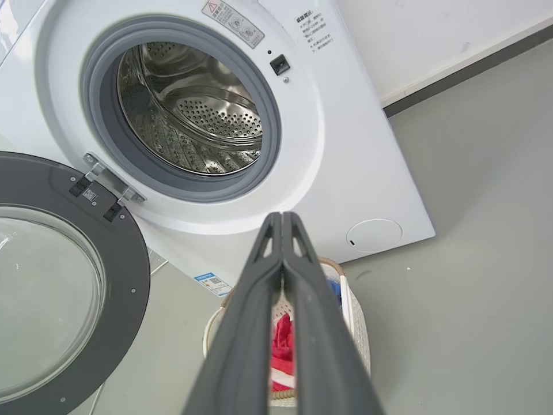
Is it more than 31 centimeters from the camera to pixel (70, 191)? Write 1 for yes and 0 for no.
1
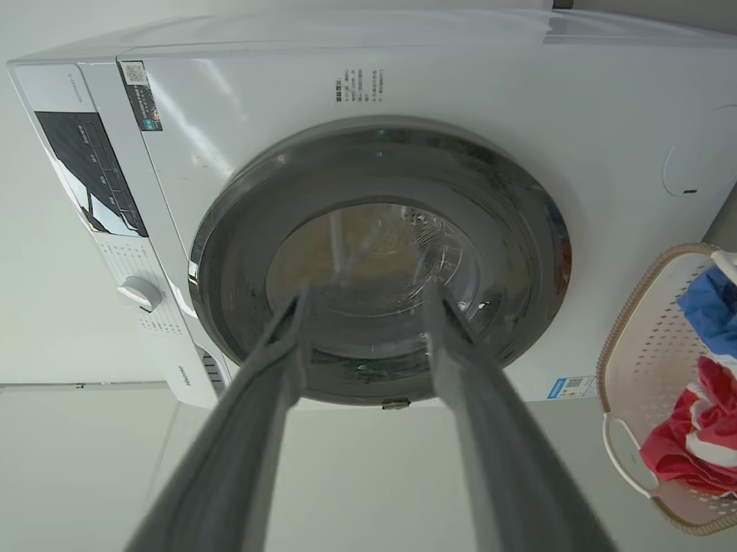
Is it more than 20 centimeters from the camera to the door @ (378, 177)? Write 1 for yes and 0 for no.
1
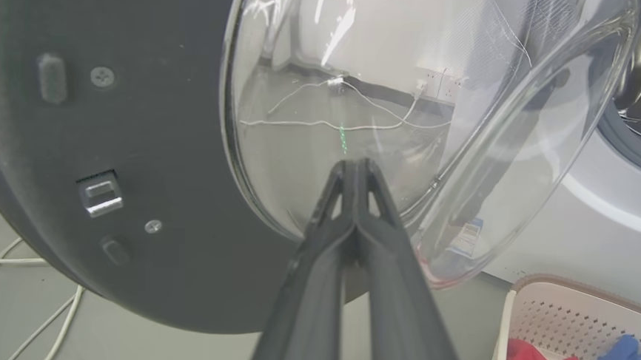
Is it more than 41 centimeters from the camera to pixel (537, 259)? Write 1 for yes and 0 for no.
1
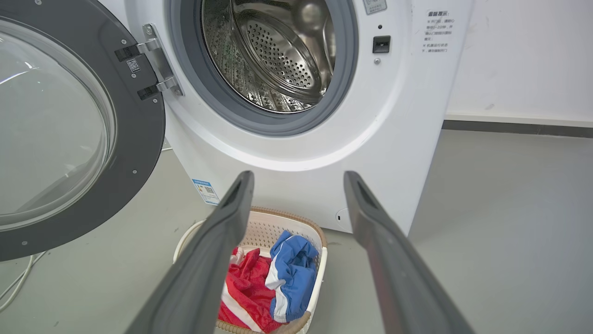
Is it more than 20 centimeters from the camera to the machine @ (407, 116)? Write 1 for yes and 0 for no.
1
